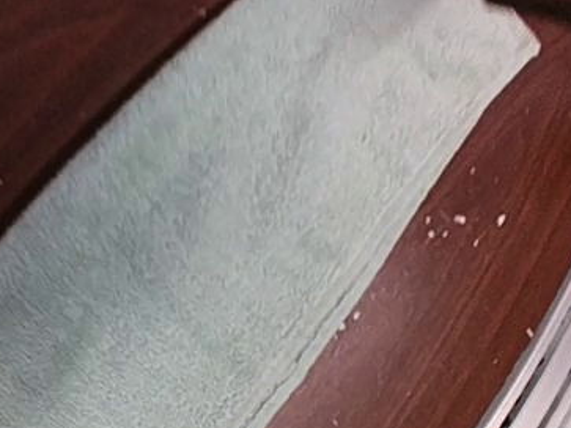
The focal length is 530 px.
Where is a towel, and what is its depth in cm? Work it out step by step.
Location: (161, 296)
Edge pixels: (35, 200), (288, 394)
Apparent size = √((288 − 35)² + (394 − 200)²) = 319 px
Real size ≈ 12.9 cm
Distance from the camera = focal length × real size ÷ apparent size = 530 × 12.9 ÷ 319 = 21.4 cm
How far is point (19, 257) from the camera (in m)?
0.181
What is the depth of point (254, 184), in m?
0.217
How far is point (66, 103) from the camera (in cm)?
19.7
